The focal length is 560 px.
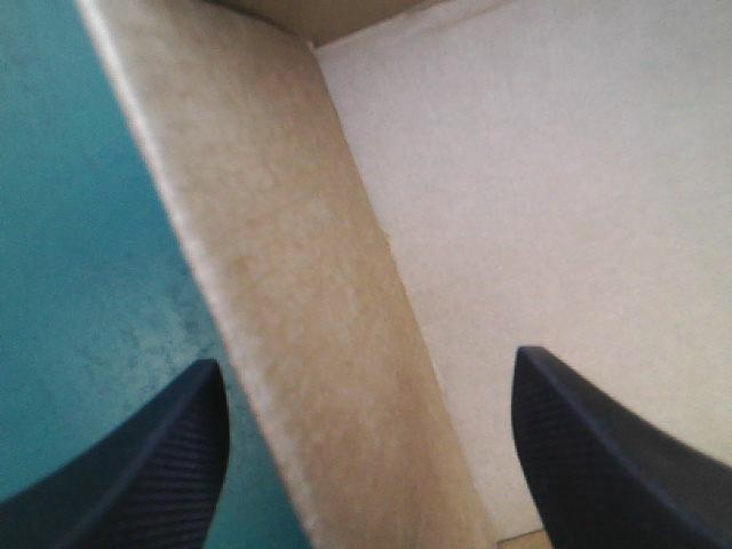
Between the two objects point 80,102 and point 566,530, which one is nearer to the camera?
point 566,530

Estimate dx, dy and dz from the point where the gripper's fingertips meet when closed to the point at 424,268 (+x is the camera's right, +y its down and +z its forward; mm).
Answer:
(19, -24, 68)

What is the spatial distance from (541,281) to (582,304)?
0.016m

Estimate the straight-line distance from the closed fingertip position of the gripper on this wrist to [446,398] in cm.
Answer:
8.2

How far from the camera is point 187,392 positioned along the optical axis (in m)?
0.100

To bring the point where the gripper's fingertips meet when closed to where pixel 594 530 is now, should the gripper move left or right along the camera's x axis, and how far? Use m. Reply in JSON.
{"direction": "right", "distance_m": 0.032}

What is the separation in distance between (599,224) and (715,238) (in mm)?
37

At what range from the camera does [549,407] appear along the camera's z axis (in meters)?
0.098

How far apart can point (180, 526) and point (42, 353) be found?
132 mm

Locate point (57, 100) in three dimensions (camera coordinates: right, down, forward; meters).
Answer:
(-0.096, -0.047, 0.182)

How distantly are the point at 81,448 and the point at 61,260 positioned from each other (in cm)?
6.8

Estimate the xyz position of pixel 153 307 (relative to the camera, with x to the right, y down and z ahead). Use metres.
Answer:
(-0.071, 0.021, 0.194)

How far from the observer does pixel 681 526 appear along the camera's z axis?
6.0 cm

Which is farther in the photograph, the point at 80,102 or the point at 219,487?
the point at 80,102

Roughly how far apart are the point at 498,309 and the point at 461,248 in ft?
0.079

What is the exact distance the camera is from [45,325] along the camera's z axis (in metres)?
0.195

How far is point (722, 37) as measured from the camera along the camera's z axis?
0.576 feet

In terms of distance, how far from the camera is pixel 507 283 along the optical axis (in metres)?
0.188

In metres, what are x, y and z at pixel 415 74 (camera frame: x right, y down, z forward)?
(0.017, -0.054, 0.178)

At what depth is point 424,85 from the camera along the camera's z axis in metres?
0.179

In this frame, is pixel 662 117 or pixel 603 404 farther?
pixel 662 117

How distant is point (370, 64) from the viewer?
17.8cm

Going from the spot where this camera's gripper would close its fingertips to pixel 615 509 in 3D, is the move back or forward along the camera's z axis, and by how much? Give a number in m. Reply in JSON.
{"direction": "back", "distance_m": 0.044}

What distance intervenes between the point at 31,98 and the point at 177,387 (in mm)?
129

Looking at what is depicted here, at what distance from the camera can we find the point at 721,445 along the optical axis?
0.199m
